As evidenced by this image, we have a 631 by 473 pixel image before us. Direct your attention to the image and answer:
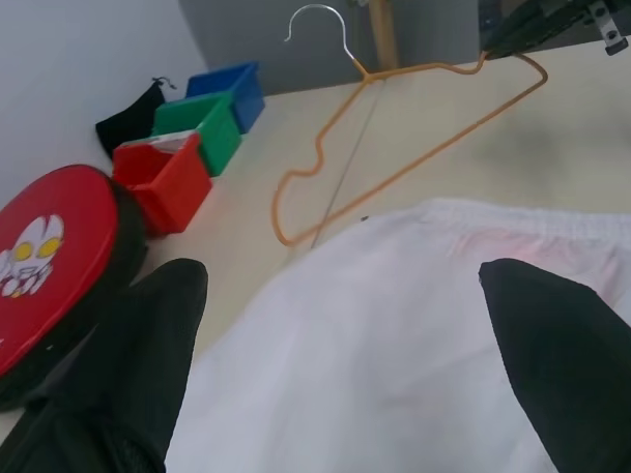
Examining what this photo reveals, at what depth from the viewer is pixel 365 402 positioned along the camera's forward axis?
261mm

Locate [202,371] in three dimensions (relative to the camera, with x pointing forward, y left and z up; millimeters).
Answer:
(331, 92, -110)

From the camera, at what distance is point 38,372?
0.33 metres

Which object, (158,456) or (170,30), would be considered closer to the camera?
(158,456)

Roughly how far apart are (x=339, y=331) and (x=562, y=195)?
0.23 m

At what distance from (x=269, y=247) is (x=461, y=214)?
19.2 centimetres

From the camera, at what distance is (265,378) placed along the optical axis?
300 millimetres

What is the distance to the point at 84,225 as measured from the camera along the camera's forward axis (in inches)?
14.56

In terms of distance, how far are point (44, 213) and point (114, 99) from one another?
30.3cm

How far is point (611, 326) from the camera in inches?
2.68

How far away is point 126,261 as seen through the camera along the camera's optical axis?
0.37 m

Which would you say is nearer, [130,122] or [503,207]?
[503,207]

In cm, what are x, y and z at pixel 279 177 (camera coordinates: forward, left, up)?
(53.1, 4.7, 7.6)

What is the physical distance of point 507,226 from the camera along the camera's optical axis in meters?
0.33

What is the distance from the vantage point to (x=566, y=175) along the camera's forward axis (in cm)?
37.6

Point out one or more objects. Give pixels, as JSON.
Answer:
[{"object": "yellowish hanger", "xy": [416, 163]}]

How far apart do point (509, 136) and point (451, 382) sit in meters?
0.31

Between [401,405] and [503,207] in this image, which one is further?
[503,207]
